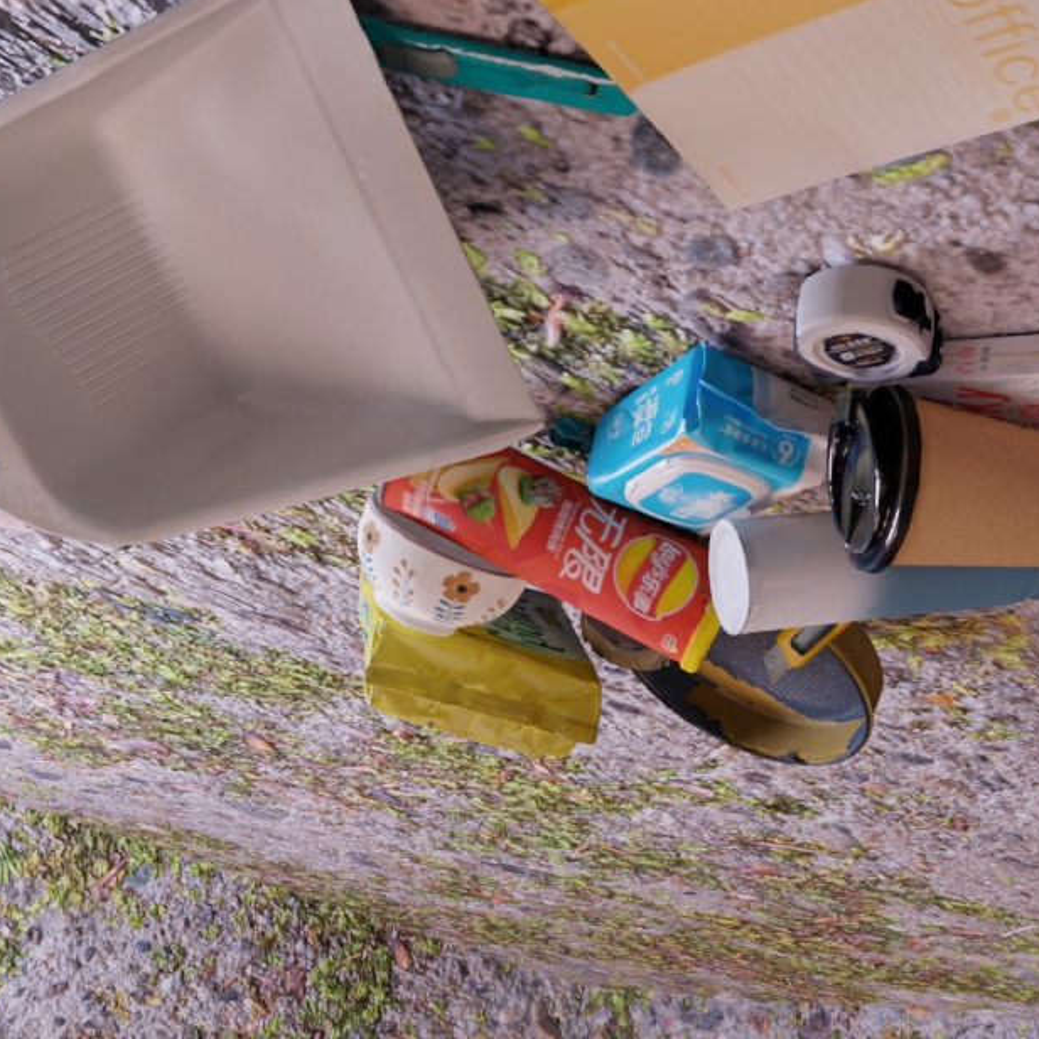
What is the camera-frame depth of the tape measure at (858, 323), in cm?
74.1
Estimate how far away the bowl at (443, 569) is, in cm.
96.9
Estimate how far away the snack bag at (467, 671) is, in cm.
108.3
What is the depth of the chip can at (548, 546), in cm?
92.1
